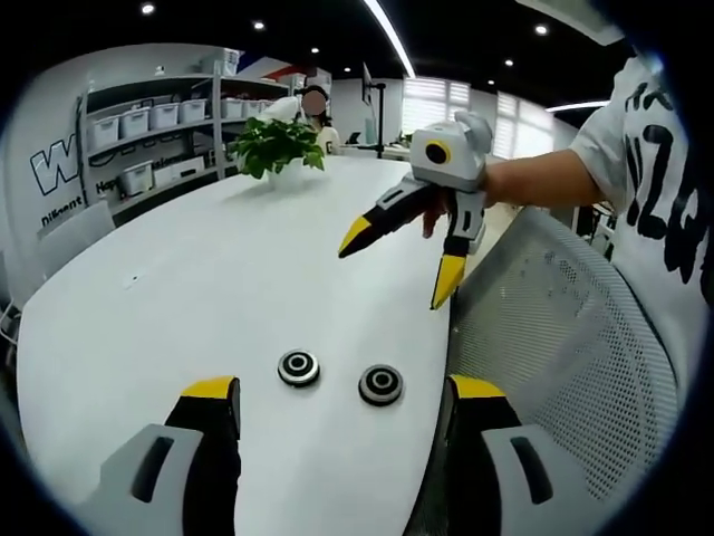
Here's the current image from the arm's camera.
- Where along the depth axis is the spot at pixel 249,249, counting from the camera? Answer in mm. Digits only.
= 459
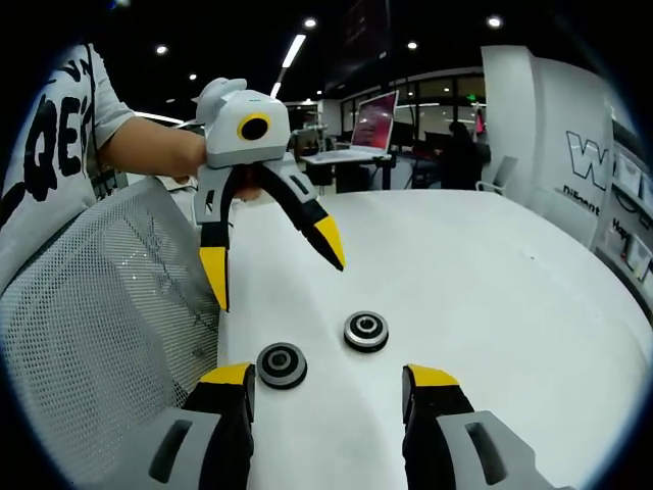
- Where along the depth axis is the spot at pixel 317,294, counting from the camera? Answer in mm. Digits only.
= 259
